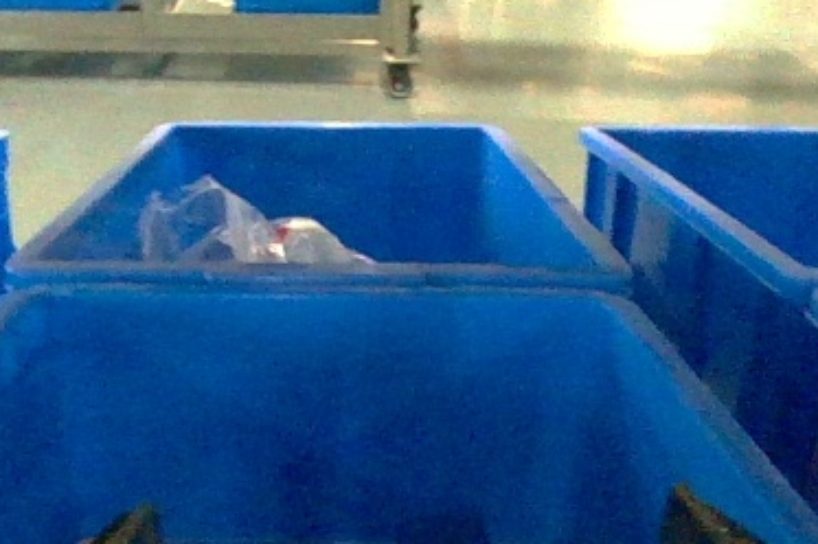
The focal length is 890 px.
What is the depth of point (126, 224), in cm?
68.9
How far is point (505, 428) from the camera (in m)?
0.48
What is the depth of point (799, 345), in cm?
47.9
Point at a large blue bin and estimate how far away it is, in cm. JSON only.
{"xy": [481, 222], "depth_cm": 86.4}
